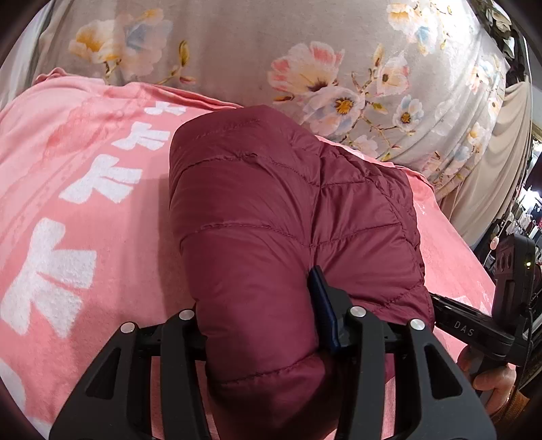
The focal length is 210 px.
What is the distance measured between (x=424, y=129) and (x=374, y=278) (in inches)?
33.92

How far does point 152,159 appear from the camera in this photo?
264 millimetres

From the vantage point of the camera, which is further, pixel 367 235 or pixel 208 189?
pixel 367 235

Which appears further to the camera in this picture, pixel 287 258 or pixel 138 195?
pixel 138 195

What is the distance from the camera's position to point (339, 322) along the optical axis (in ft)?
0.24

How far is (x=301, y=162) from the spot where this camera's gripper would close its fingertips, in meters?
0.09

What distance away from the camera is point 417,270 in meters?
0.13

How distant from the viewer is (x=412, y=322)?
0.06m

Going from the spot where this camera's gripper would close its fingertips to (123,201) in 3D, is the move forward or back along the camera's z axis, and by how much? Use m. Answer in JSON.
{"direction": "forward", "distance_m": 0.053}

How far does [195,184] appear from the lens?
4.44 inches

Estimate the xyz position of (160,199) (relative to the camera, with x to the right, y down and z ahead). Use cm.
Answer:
(-12.4, -2.2, 21.0)

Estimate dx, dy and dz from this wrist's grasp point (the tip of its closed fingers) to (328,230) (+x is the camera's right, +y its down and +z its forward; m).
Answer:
(0.038, -0.027, 0.002)

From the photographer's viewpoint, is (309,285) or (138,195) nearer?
(309,285)

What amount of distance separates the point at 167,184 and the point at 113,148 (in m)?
0.13

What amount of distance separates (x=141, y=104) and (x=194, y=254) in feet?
1.50

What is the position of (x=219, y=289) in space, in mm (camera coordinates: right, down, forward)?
(-20, 28, 78)

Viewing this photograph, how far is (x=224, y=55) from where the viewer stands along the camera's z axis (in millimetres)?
367

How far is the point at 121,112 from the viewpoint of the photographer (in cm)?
28.9

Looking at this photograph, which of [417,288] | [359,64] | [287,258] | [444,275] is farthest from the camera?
[359,64]

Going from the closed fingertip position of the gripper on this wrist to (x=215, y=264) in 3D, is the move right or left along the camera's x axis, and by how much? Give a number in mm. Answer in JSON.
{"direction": "left", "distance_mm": 23}

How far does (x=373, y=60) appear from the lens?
0.41m

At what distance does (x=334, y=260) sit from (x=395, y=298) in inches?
2.06

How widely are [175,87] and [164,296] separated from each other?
1.675 feet

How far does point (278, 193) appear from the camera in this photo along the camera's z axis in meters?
0.12

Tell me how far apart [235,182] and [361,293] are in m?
0.10

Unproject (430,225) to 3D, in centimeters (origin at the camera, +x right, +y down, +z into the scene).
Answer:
(47.6, 2.0, 48.9)

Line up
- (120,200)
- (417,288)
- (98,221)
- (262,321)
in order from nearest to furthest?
(262,321)
(417,288)
(98,221)
(120,200)
